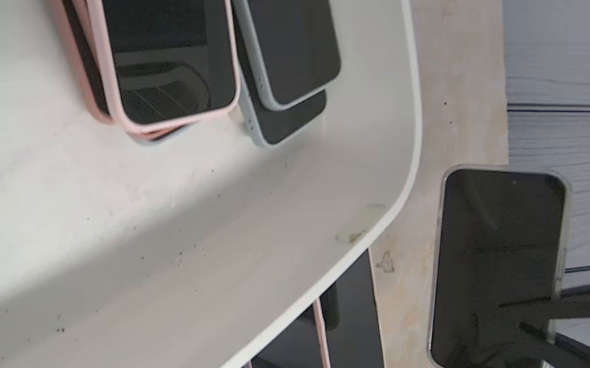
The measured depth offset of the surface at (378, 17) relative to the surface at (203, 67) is 79 millimeters.
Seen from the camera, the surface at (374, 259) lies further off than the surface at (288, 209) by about 125 millimeters.
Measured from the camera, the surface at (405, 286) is 471 millimeters away.
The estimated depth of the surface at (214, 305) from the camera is 234 millimeters.
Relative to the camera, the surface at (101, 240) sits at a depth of 224 millimeters.
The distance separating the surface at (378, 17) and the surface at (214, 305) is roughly 198 millimeters.
